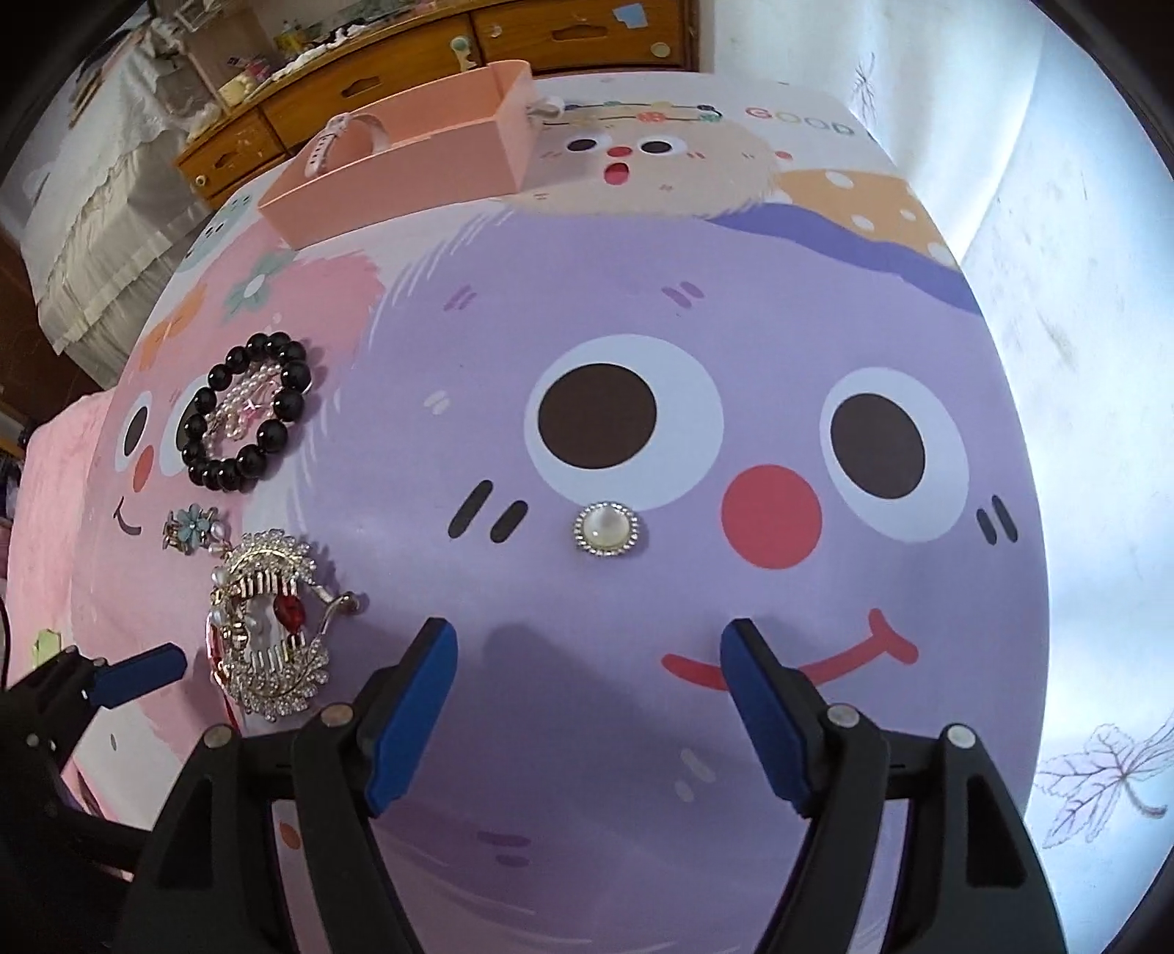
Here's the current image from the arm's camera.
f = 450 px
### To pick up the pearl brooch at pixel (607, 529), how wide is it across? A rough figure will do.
2 cm

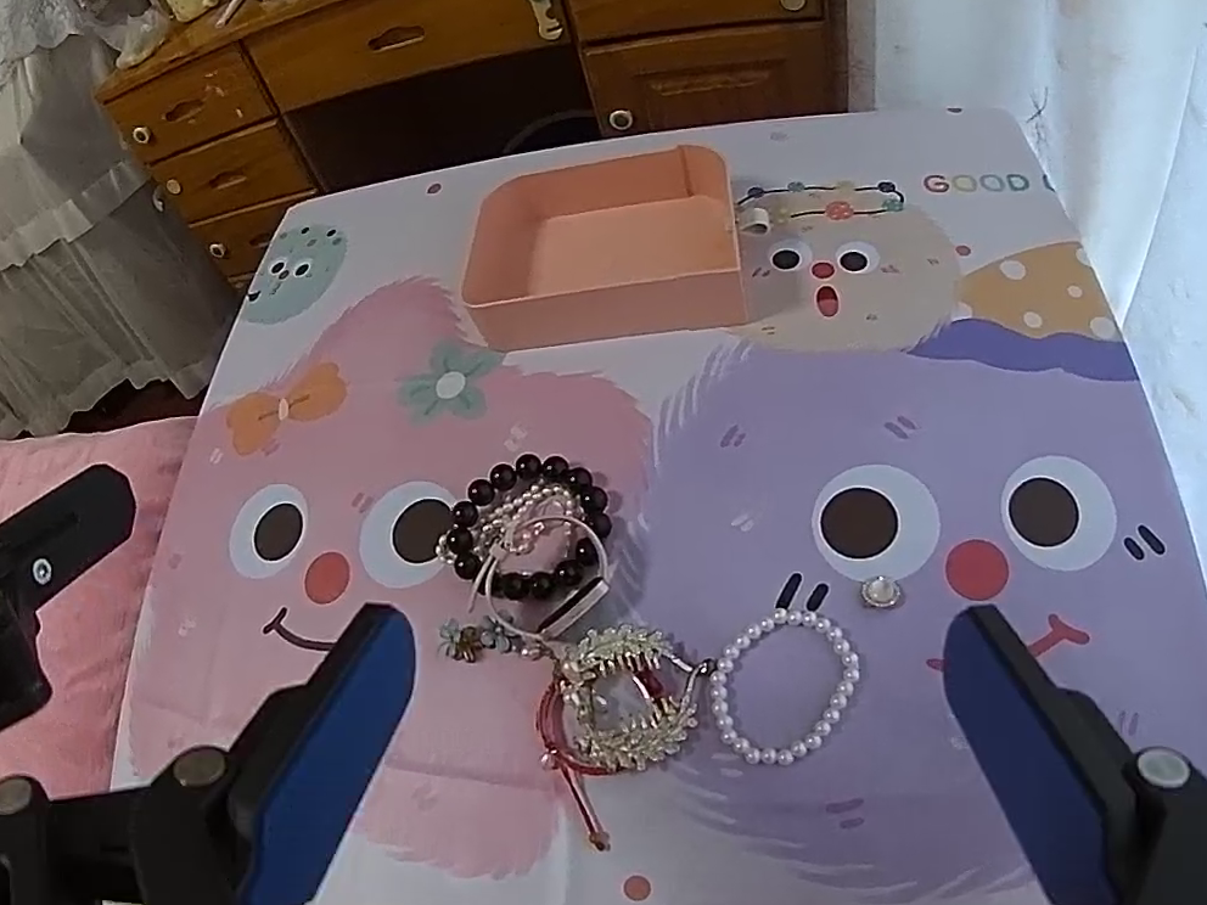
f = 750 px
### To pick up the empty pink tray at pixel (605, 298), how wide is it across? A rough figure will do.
19 cm

